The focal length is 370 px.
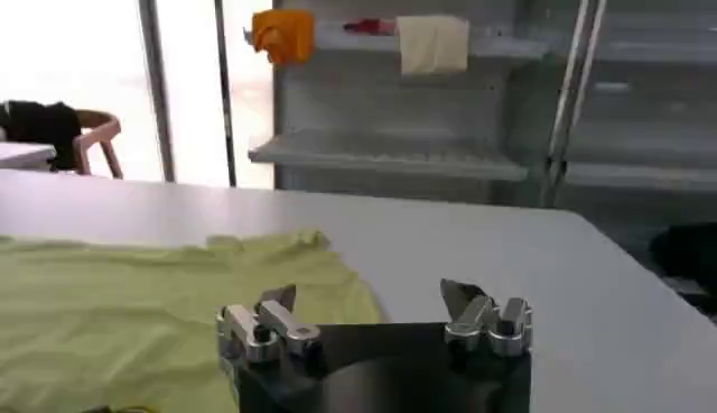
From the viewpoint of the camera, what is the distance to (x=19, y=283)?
380 millimetres

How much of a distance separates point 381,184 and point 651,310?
1.211m

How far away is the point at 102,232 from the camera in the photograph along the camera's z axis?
0.500 metres

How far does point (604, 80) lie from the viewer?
135.8 cm

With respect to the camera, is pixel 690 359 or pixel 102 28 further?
pixel 102 28

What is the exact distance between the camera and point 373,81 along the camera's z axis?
1.445m

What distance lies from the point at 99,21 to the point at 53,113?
19.29 inches

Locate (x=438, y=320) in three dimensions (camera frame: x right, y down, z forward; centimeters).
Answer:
(7.3, 10.3, 35.8)

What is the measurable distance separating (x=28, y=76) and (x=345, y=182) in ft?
5.790

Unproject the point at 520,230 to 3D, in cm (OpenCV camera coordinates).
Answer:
(24.1, 2.6, 56.7)

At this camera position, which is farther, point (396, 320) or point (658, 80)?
point (658, 80)

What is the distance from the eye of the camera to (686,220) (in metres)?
1.463

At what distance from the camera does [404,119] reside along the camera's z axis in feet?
4.882

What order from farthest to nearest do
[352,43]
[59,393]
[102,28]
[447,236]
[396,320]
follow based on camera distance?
[102,28], [352,43], [447,236], [396,320], [59,393]

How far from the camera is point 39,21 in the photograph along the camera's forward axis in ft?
5.827

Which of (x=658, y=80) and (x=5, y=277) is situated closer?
(x=5, y=277)

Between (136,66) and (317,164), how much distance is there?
1.256m

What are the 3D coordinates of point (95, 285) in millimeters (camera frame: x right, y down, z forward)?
(-278, 75, 382)

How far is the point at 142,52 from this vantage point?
1.760 meters

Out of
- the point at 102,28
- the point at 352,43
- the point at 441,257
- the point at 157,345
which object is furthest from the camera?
the point at 102,28

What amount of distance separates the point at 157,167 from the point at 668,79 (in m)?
2.312

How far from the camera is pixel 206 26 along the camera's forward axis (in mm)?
1661

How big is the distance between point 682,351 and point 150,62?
210.2 cm
